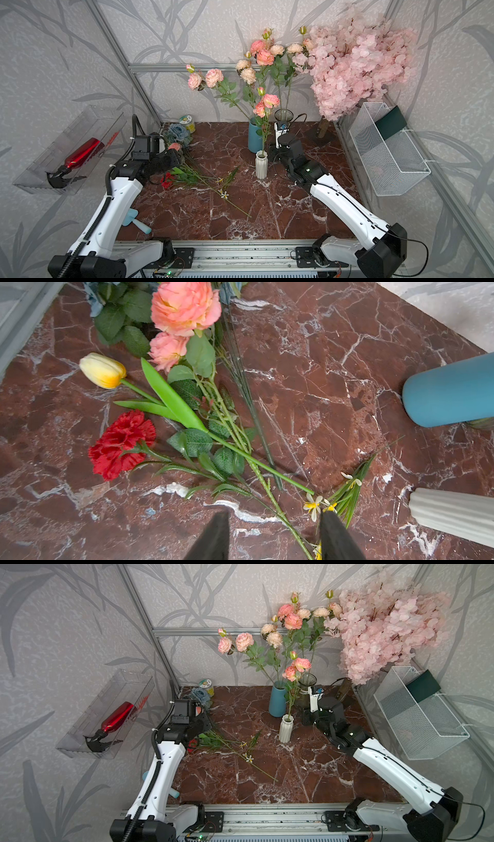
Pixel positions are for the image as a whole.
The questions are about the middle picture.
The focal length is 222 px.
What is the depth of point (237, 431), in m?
0.30
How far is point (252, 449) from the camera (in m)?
0.32
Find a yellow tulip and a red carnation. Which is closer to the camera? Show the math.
Yellow tulip: at (102, 370), depth ≈ 25.6 cm
Red carnation: at (121, 444), depth ≈ 22.7 cm
Comparison: 22.7 < 25.6
Closer to the camera: red carnation
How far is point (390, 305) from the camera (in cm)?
48.5
